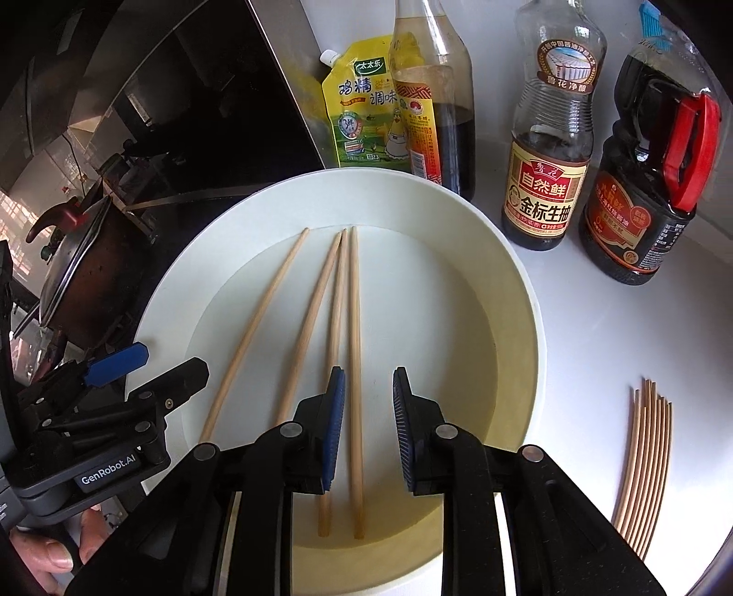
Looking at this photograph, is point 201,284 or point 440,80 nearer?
point 440,80

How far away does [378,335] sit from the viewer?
0.193 metres

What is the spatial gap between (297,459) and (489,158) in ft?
1.174

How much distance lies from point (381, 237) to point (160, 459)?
21.9cm

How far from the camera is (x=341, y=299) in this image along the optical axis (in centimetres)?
21.0

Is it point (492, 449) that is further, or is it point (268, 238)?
point (268, 238)

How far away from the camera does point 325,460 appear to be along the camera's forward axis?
2.80 inches

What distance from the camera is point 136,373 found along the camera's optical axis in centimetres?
17.0

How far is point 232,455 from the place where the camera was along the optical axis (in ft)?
0.230

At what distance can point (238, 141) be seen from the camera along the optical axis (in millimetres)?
299

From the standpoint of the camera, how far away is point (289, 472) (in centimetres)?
6.4

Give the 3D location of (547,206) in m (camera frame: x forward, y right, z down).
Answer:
(0.173, 0.137, -0.081)

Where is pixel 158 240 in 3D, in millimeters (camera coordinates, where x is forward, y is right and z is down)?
(304, -293, -100)

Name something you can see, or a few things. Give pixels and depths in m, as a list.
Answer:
- others (353, 349): 0.190 m
- large white plate (513, 284): 0.135 m

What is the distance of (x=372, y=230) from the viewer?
0.239 m

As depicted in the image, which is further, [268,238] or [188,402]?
[268,238]

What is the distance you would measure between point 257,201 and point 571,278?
0.947ft

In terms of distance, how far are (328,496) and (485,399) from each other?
114 millimetres
